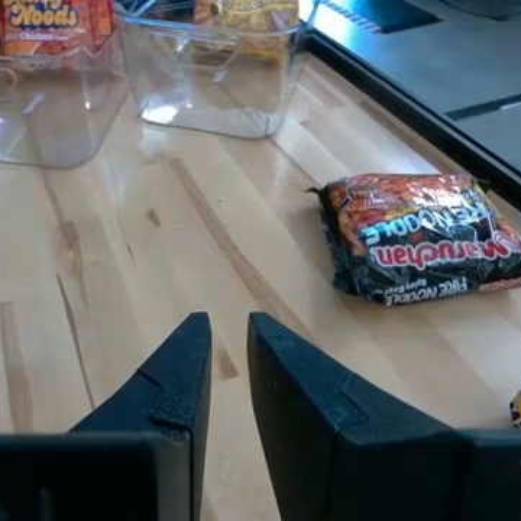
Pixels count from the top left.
Do you know how wide the dark packet @ column 424, row 243 is? Roughly is fine.
4 inches wide.
How far does the camera sit from the orange Maruchan noodle packet @ column 48, row 28? Roughly is fine.
18 inches from the camera.
